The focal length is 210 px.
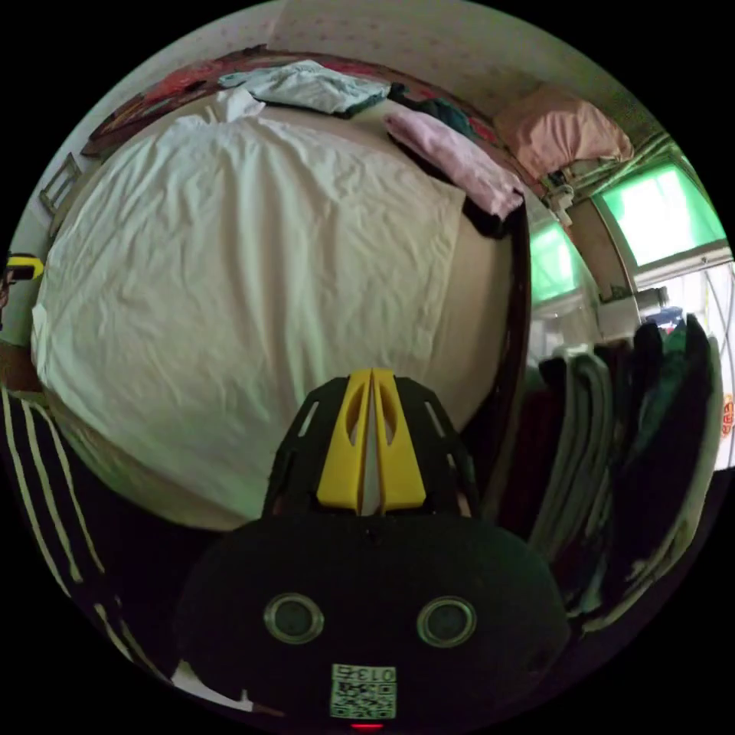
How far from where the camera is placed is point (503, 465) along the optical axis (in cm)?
22.6

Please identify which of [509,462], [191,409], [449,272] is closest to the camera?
[191,409]

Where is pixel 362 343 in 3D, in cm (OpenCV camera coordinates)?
(-0.8, -3.5, 23.0)

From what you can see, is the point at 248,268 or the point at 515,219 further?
the point at 515,219

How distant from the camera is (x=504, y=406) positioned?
0.845 feet

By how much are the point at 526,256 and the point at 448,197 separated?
181mm

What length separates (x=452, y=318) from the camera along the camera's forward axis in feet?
0.902

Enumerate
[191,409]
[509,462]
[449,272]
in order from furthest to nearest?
[449,272] > [509,462] > [191,409]

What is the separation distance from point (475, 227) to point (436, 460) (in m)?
0.425

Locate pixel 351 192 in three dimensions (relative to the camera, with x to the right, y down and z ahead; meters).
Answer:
(-0.027, -0.261, 0.241)

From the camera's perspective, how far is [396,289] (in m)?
0.249

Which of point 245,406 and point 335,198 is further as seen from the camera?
point 335,198

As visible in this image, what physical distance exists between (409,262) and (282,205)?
7.23 inches

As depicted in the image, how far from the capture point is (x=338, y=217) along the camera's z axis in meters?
0.232

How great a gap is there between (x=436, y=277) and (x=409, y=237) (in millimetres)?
69

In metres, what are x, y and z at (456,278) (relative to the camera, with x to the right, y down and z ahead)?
(0.128, -0.144, 0.284)

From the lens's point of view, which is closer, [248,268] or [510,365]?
[248,268]

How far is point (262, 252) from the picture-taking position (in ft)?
0.660

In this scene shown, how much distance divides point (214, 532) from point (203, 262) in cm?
30.6

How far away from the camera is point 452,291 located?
280 millimetres

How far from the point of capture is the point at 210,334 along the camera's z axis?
181 millimetres

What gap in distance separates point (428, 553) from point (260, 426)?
19.3 cm

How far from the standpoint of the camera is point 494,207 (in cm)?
27.8
